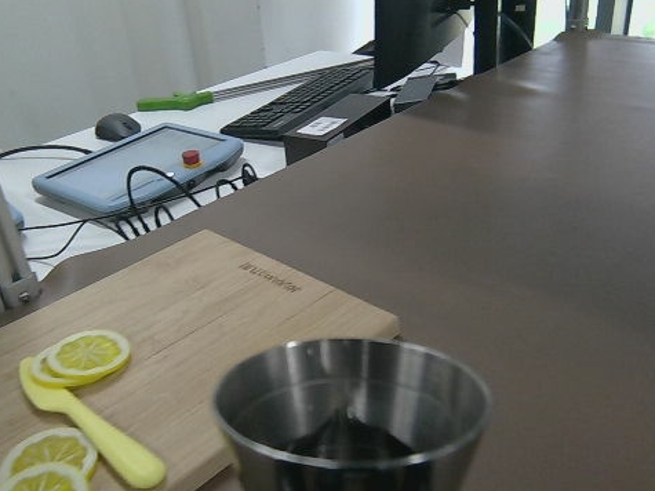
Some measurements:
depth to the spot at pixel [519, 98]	964 mm
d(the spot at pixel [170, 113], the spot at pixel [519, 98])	718 mm
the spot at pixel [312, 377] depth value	144 mm
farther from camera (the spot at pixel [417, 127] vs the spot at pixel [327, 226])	the spot at pixel [417, 127]
